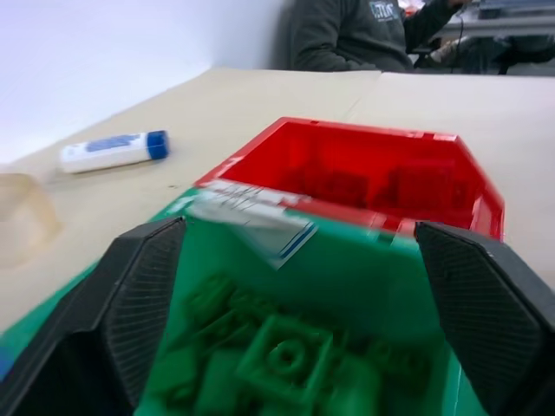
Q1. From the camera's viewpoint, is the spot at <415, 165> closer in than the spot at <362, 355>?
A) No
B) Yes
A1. A)

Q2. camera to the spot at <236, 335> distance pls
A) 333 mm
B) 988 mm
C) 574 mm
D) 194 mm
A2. D)

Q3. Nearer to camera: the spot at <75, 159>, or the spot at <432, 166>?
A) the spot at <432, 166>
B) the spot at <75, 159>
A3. A)

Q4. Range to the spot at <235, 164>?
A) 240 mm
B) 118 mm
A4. A)

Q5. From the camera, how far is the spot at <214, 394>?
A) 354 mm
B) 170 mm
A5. B)

